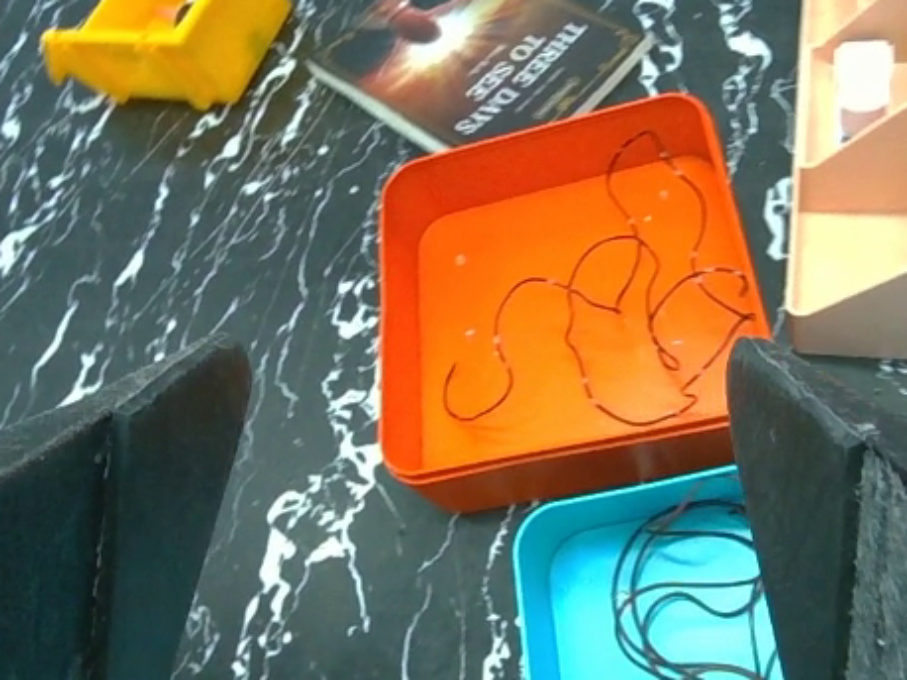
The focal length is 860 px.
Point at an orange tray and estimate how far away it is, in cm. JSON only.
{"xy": [503, 209], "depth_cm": 51.7}
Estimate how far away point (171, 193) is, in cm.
61.9
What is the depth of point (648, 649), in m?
0.368
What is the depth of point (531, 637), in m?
0.351
